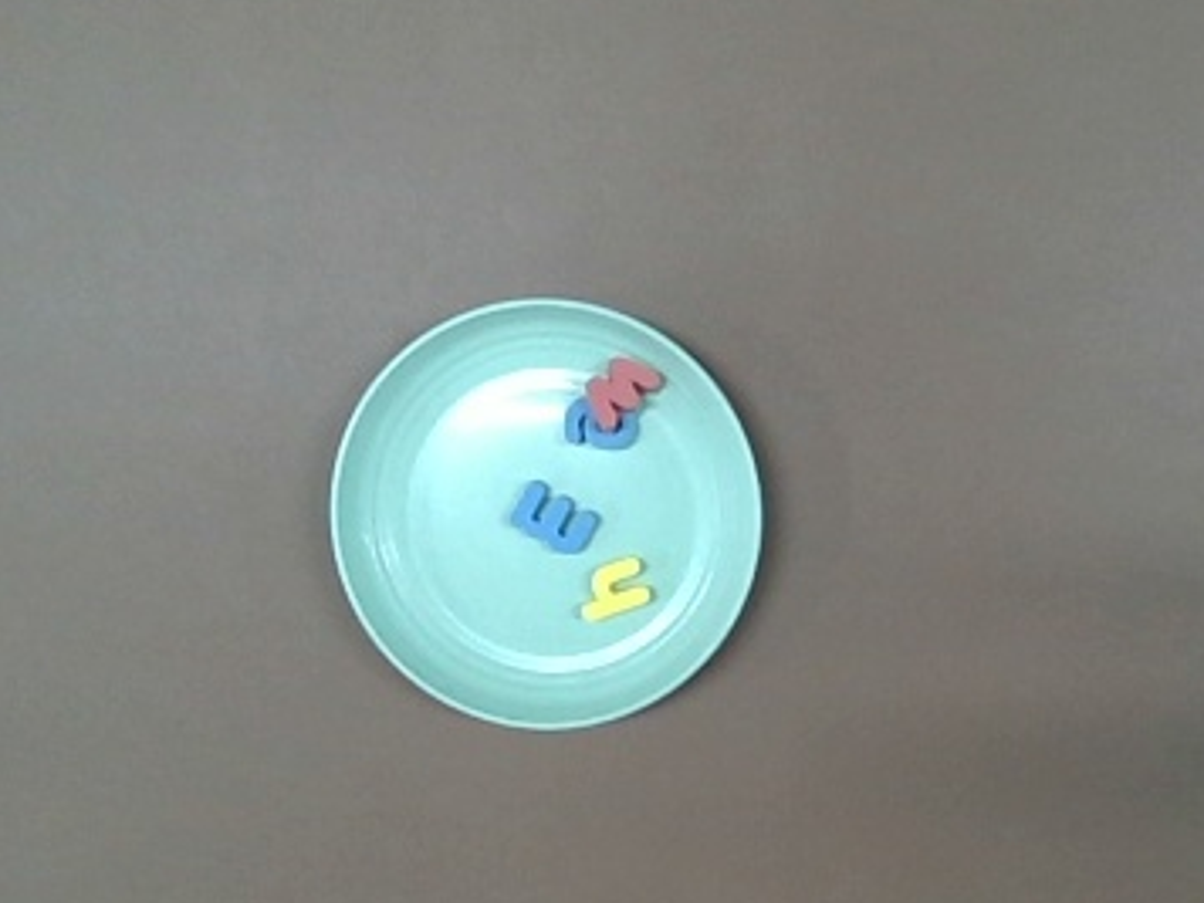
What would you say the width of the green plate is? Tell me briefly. Around 19.9 cm, I'd say.
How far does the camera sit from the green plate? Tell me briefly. About 63.0 cm.
